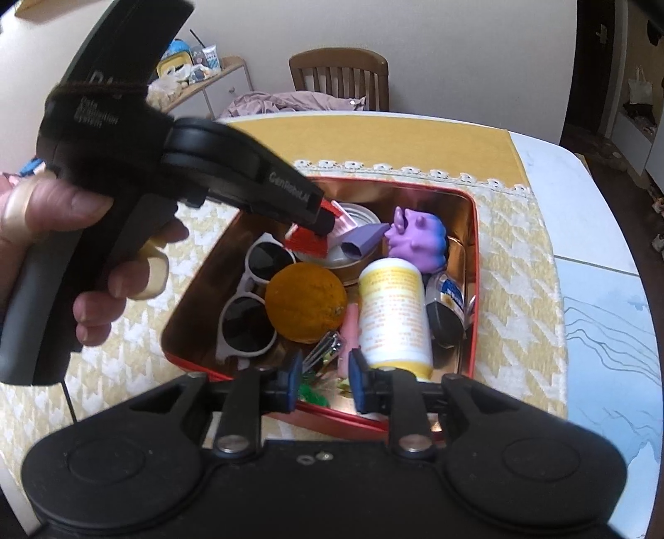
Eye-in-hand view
Prompt: Along the viewing direction, how far away is the spot at x=311, y=198? (in cm) A rough figure will do. Leave out the unit.
Response: 15

Prompt: What's the camera depth reading for the spot at x=414, y=396? (in cm) A rough figure will do. Leave out the unit.
Response: 8

Prompt: how far is it the spot at x=548, y=310 to the spot at x=481, y=202
(in cm) A rough figure will do. Leave out the unit.
Response: 14

